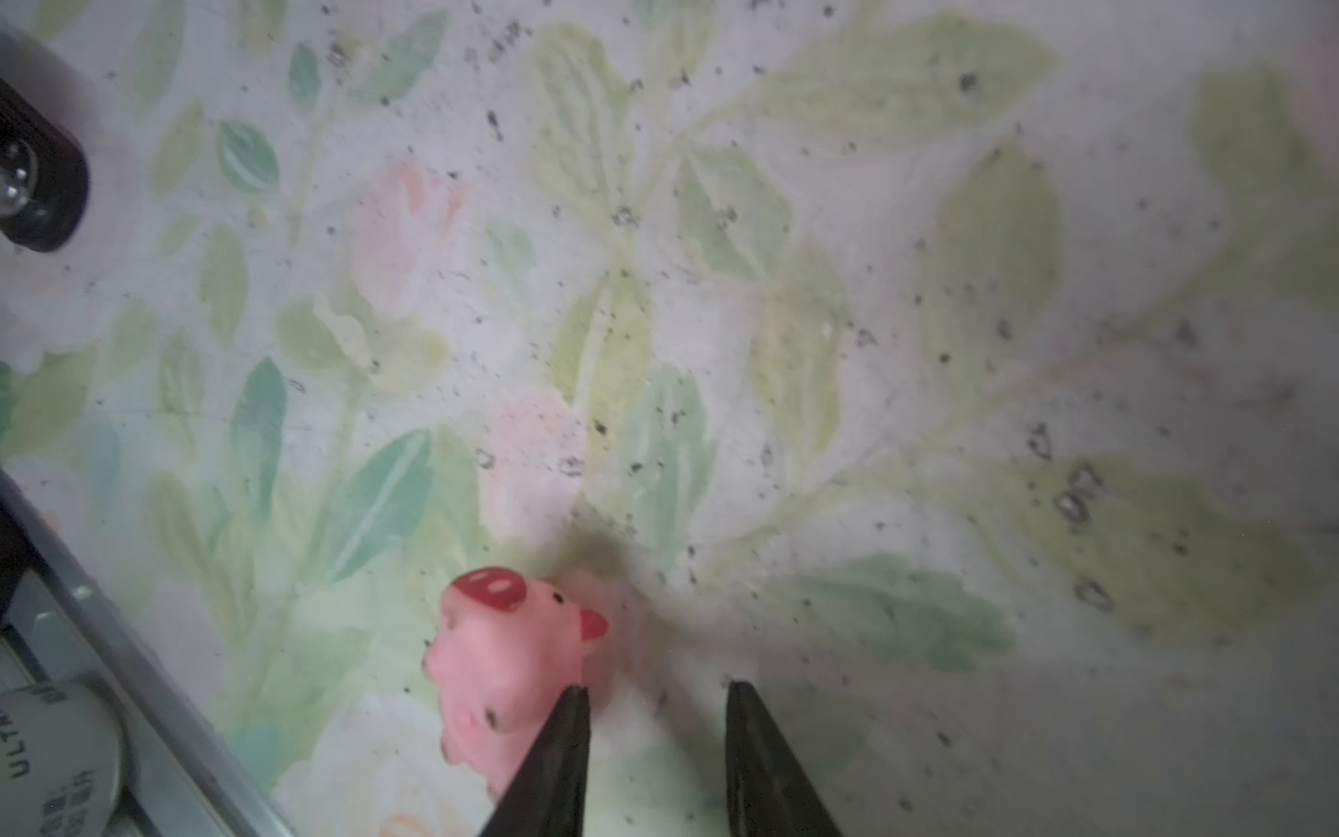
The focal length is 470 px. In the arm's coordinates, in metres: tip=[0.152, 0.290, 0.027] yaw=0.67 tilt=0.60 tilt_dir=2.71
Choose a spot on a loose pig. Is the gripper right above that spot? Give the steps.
Loose pig: pixel (508, 668)
Where the gripper would land: (673, 674)
Offset right in the image ≈ -0.024 m
Offset up in the image ≈ 0.010 m
Image right, in the arm's axes = (cos(yaw), sin(yaw)) = (cos(0.67), sin(0.67)) = (0.784, 0.621)
Image up, in the arm's axes = (-sin(yaw), cos(yaw)) = (-0.621, 0.784)
Move = offset right × image right + offset up × image up = -0.024 × (0.784, 0.621) + 0.010 × (-0.621, 0.784) = (-0.025, -0.007) m
Goal = tip + move = (0.152, 0.290) + (-0.025, -0.007) = (0.127, 0.283) m
Distance to move = √((-0.025)² + (-0.007)²) = 0.026 m
Lined up (within 0.02 m)? 0.026 ≥ 0.02, so no
